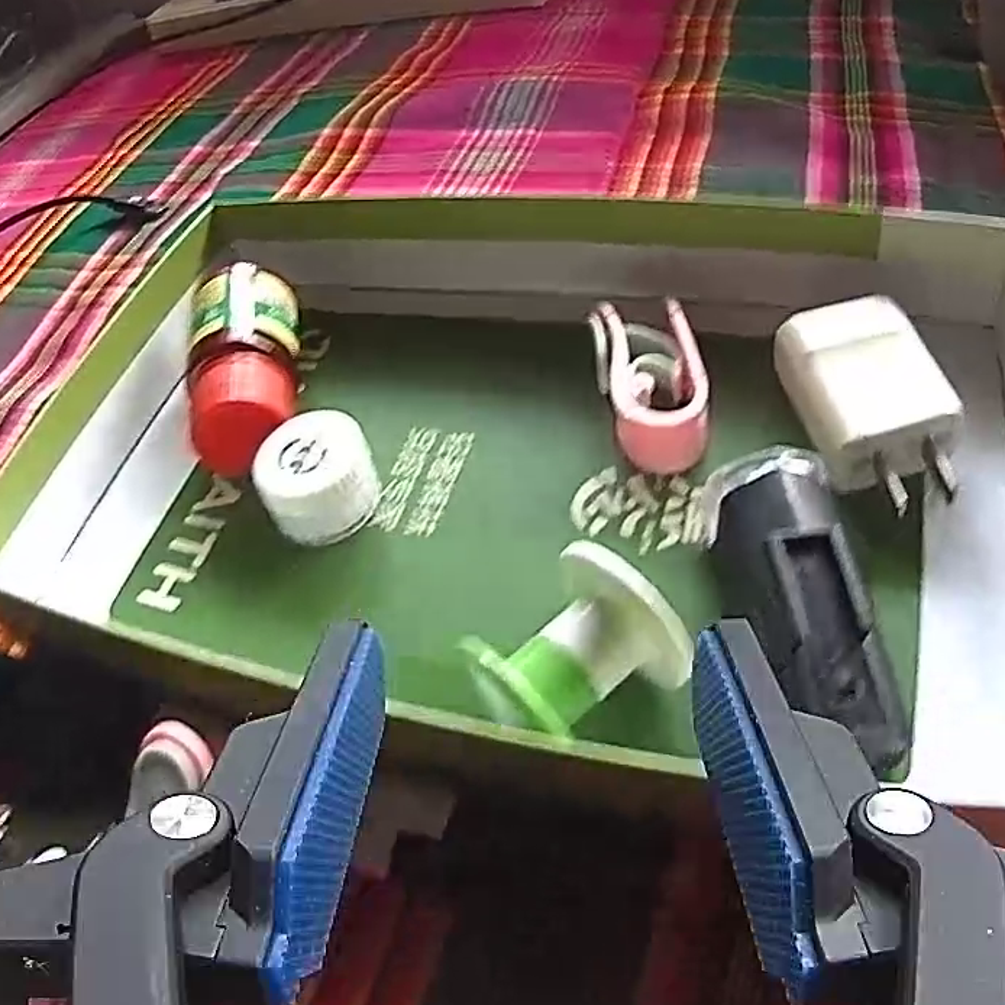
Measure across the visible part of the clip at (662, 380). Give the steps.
Actual size ≈ 2.4 cm
Opposite edges: (607, 398), (704, 368)
Size in pixels = √((704 − 607)² + (398 − 368)²) = 102 px
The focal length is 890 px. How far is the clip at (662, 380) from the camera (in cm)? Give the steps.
Depth = focal length × actual size ÷ size in pixels = 890 × 2.4 ÷ 102 = 20.9 cm
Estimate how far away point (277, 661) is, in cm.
18.9
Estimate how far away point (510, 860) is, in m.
0.15
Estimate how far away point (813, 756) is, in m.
0.09
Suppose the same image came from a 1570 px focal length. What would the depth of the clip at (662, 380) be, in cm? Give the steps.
Depth = focal length × actual size ÷ size in pixels = 1570 × 2.4 ÷ 102 = 36.9 cm
